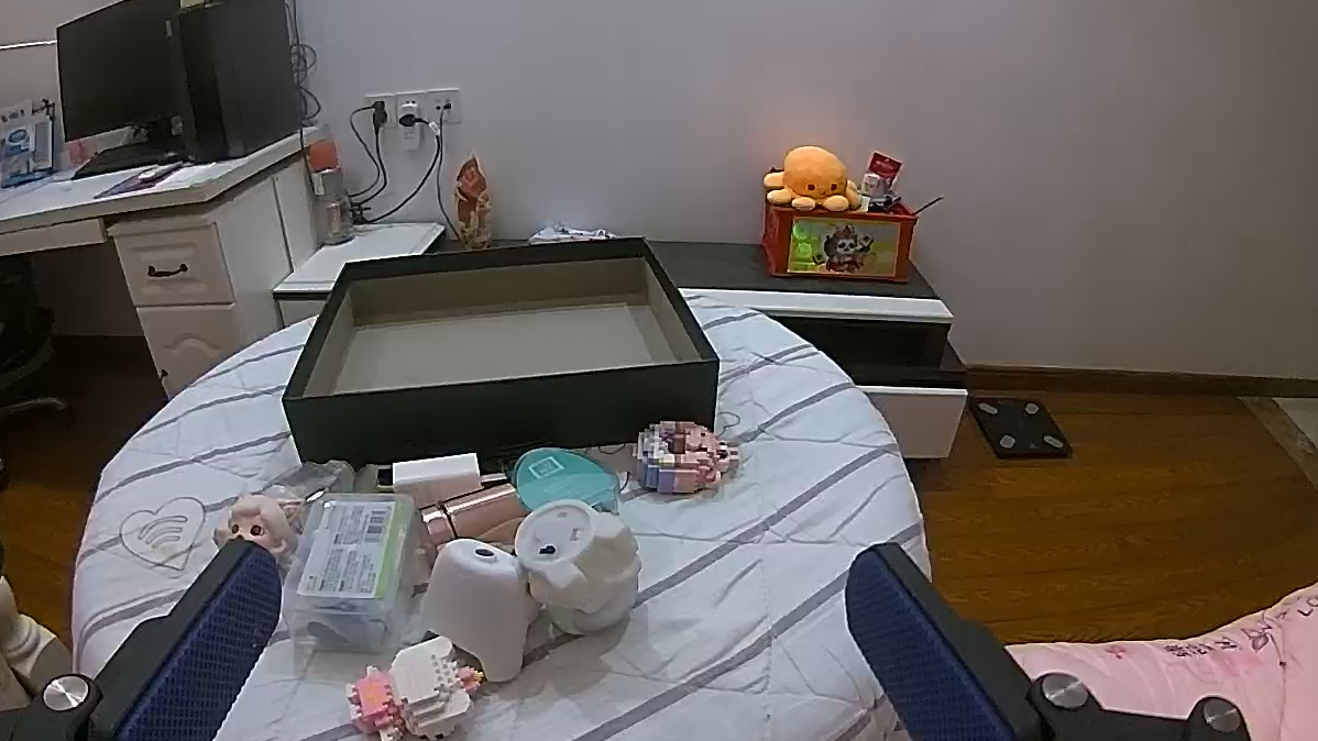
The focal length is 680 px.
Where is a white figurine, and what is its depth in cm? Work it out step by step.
Position in the image: (580, 554)
Endpoints: (528, 583), (636, 544)
Size in the image = √((636 - 528)² + (583 - 544)²) = 115 px
True size ≈ 5.0 cm
Distance from the camera = focal length · true size / size in the image = 680 · 5.0 / 115 = 29.6 cm
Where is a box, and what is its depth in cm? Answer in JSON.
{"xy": [805, 242], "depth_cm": 138.6}
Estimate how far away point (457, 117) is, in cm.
157.6
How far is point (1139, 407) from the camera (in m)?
1.54
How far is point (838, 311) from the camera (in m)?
1.28
